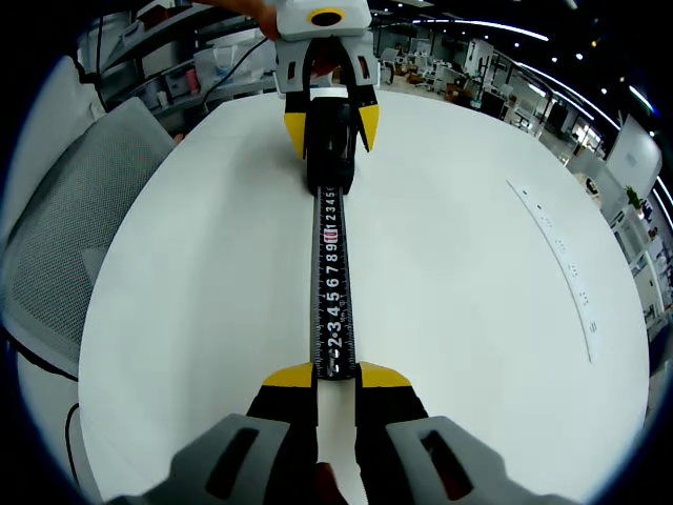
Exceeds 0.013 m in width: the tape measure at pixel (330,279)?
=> Yes
